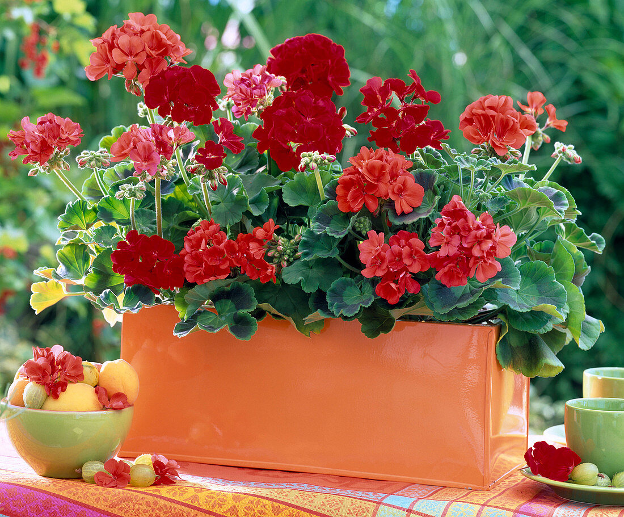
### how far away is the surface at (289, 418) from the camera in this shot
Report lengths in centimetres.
Around 123.0cm

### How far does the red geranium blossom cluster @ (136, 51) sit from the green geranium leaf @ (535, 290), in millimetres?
Around 555mm

